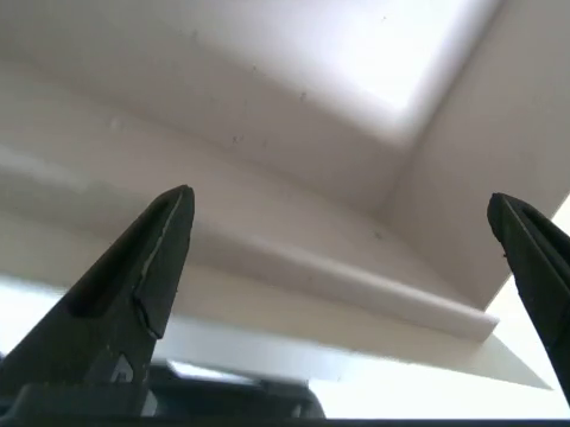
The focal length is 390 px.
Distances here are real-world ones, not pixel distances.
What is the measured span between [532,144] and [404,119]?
98 millimetres

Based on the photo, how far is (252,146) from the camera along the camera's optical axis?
0.27 metres

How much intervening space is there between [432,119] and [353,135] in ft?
0.20

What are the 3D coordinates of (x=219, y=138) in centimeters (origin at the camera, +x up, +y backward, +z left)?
(5.1, -26.6, 4.4)

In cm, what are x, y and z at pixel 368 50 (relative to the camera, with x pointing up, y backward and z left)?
(11.2, -26.2, -5.8)

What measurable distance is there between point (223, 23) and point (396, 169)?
0.525ft

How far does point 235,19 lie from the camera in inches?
9.40

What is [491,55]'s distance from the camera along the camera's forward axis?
25.1cm

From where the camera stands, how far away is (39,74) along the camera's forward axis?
23.1 centimetres

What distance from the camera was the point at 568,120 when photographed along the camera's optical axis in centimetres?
19.3

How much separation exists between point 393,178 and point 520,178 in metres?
0.10

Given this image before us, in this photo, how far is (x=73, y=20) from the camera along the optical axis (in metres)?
0.22

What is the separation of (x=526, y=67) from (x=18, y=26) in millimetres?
289

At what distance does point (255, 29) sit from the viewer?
0.798ft

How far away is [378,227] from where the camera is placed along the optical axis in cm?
28.3

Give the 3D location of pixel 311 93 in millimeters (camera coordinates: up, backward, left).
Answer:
(83, -266, -19)

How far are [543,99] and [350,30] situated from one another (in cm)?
12.6

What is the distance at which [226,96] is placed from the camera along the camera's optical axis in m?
0.26
